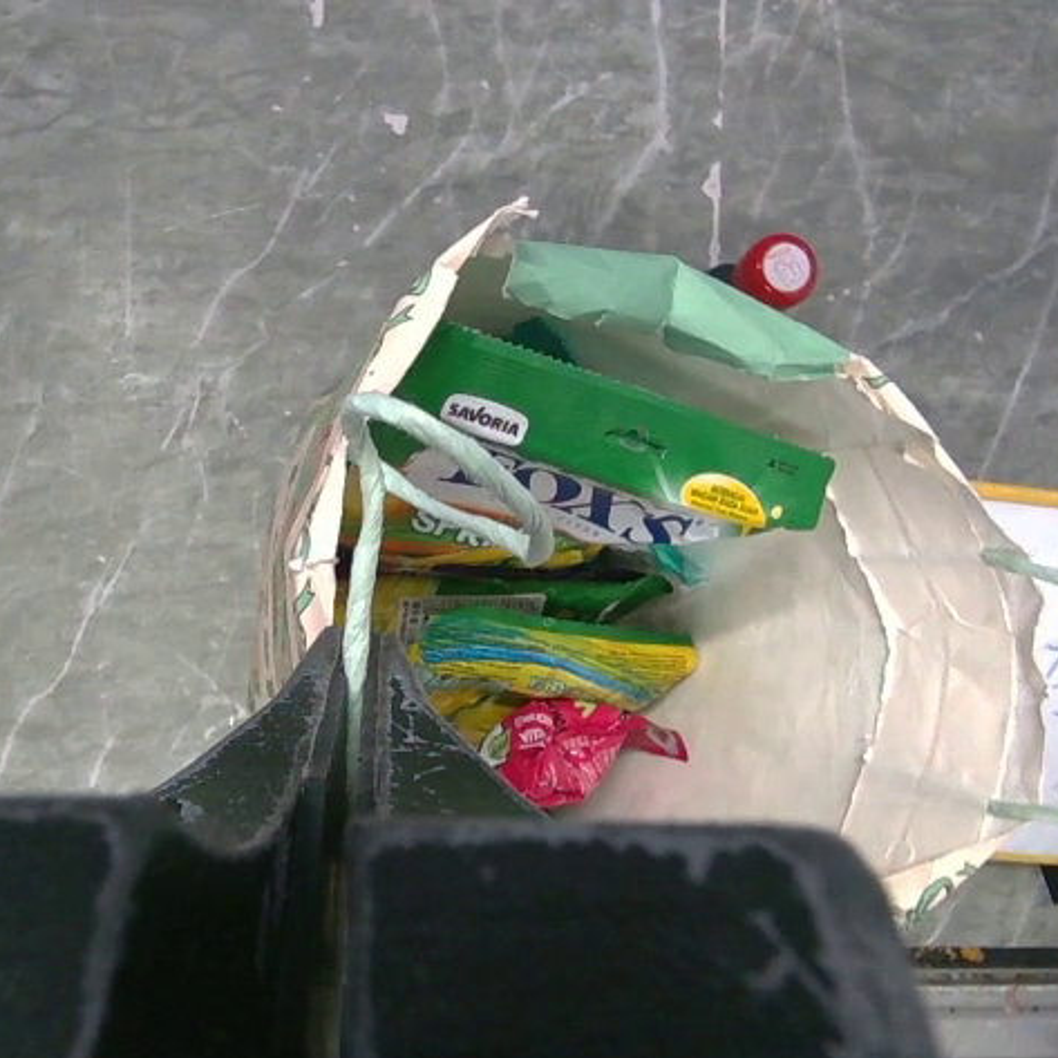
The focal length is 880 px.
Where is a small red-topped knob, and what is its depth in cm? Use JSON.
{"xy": [775, 269], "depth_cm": 40.4}
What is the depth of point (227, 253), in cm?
45.0
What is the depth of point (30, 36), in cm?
44.1
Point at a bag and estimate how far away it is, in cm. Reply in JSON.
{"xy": [864, 694], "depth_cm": 28.2}
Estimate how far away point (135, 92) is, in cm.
44.7
